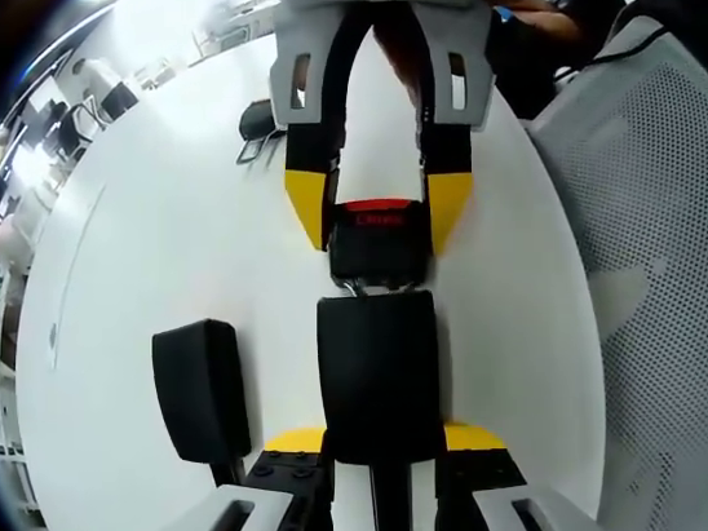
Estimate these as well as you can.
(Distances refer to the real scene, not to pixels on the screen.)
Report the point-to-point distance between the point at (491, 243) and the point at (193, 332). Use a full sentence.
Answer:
The distance from the point at (491, 243) to the point at (193, 332) is 16.9 cm.
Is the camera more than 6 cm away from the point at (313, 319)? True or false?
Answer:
true
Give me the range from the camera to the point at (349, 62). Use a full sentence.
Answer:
Measured from the camera, the point at (349, 62) is 10.6 cm away.
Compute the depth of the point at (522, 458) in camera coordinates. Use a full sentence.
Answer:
Looking through the camera, the point at (522, 458) is about 9.4 cm away.
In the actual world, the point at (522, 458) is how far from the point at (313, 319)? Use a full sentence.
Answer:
Going straight from the point at (522, 458) to the point at (313, 319) covers 13.4 cm.
